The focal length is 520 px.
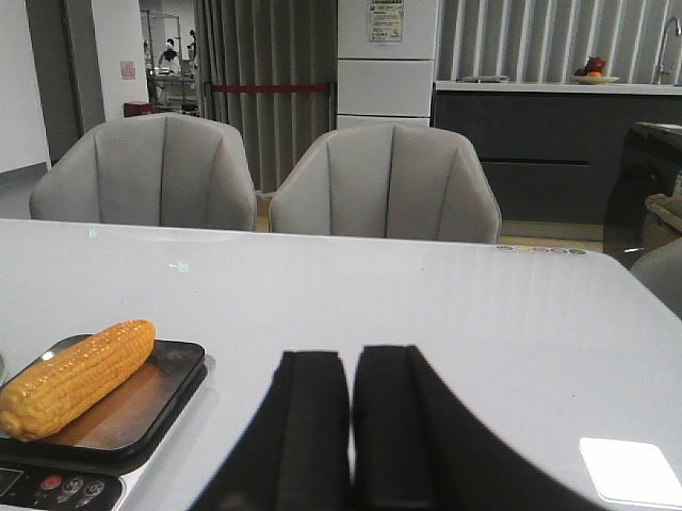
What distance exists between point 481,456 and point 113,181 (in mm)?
1250

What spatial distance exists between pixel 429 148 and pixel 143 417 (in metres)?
0.89

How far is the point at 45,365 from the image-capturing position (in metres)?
0.37

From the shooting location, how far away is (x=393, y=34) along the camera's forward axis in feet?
9.79

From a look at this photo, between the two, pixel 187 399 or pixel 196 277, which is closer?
pixel 187 399

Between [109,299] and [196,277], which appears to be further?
[196,277]

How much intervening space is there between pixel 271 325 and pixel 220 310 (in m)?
0.07

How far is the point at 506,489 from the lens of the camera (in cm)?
7.1

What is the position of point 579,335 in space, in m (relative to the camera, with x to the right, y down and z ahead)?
(0.265, 0.102, 0.580)

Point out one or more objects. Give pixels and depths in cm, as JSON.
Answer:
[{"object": "scale", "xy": [128, 411], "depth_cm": 38.1}]

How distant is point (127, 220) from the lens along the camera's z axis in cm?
121.5

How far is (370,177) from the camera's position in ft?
3.84

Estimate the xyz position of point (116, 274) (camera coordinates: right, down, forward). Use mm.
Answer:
(-307, 43, 732)

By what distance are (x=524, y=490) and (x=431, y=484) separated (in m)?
0.01

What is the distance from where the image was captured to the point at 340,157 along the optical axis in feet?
3.82

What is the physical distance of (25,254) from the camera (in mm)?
801

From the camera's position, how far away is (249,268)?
0.76 m
